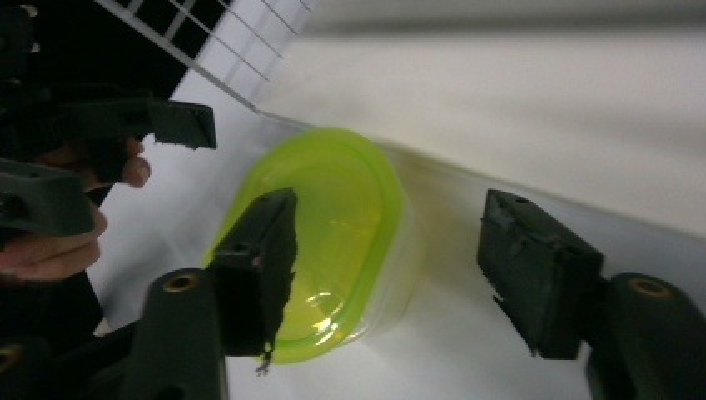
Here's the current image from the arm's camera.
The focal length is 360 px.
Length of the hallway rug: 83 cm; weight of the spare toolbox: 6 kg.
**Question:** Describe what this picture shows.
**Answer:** A plastic food container with a yellow-green lid sits on a white surface between dark gripper jaws, with a hand and another dark gripper-like device at the left and a white wire rack at the top.

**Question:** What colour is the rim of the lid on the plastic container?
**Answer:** Bright lime green

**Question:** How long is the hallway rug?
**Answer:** The hallway rug is 83 cm long.

**Question:** please estimate depth for the lid at column 333, row 200
**Answer:** Roughly 16 centimetres.

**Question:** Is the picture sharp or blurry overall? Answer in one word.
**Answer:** Blurry

**Question:** What is the depth separation between the surface at column 218, row 332 and the surface at column 303, row 199, the farther of the two?
**Answer:** Roughly 11 centimetres.

**Question:** How far off is the surface at column 485, row 384 from whoever took this picture?
**Answer:** Roughly 15 centimetres.

**Question:** Of the surface at column 132, row 259 and the surface at column 518, row 84, which is a longer way from the camera?
**Answer:** The surface at column 132, row 259.

